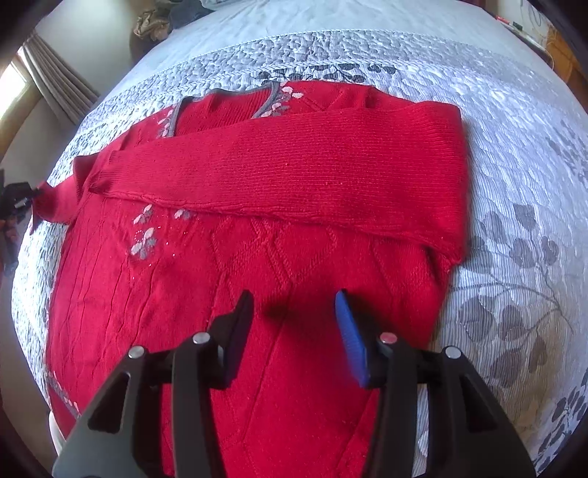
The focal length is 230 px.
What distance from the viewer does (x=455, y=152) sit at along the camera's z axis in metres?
0.127

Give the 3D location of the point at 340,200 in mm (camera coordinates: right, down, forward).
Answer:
(29, -26, 139)

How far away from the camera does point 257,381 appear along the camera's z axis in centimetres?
11.0

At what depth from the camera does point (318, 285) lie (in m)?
0.127

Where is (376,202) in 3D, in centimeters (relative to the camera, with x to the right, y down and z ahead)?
(5.1, -2.5, 13.4)

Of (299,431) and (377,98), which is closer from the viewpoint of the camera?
(299,431)

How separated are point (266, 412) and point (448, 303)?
0.122 meters

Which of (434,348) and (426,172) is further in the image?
(426,172)

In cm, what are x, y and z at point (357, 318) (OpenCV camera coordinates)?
(2.7, 3.3, 9.0)

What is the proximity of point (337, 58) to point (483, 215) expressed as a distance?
0.277m

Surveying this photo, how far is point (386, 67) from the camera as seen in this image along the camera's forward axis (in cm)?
20.5

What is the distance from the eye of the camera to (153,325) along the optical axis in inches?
5.35

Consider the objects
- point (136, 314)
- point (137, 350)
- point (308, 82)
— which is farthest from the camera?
point (308, 82)

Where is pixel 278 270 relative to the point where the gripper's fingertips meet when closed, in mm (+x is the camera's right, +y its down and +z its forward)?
(-11, -19, 7)

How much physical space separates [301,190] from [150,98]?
1.395ft

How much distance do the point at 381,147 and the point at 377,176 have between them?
0.096 ft

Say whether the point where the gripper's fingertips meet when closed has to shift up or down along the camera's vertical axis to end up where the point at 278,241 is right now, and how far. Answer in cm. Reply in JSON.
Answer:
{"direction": "up", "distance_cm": 3.7}

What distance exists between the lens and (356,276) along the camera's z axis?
12.3 cm

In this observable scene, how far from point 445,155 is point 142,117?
446 mm

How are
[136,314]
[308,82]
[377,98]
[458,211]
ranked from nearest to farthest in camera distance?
[458,211], [136,314], [377,98], [308,82]

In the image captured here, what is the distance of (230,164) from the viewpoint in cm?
18.1

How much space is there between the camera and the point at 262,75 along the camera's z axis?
0.254m

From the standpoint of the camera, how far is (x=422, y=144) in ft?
0.456

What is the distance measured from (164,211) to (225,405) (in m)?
0.165

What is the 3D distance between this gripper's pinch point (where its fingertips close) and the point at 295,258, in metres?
0.028

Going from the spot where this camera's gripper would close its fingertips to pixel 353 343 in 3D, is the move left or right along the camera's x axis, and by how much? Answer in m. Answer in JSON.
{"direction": "right", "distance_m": 0.023}

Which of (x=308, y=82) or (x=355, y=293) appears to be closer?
(x=355, y=293)
